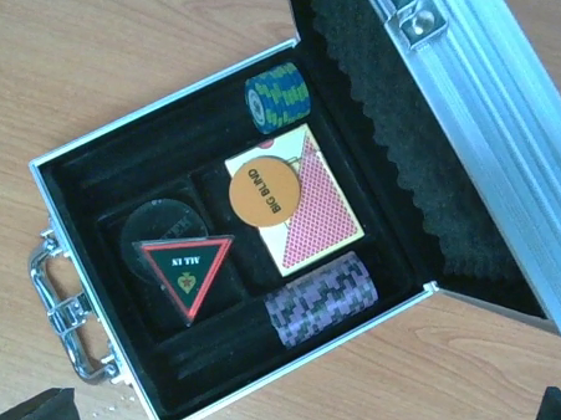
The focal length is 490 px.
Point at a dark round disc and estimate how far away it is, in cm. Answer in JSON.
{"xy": [161, 219], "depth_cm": 34.7}
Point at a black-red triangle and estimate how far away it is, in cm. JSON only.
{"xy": [185, 265], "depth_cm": 33.8}
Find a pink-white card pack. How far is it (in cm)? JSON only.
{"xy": [324, 224], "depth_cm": 34.0}
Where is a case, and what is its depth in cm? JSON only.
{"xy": [486, 205], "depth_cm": 13.3}
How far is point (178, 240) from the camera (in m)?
0.338
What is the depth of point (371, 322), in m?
0.328
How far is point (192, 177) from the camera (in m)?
0.347
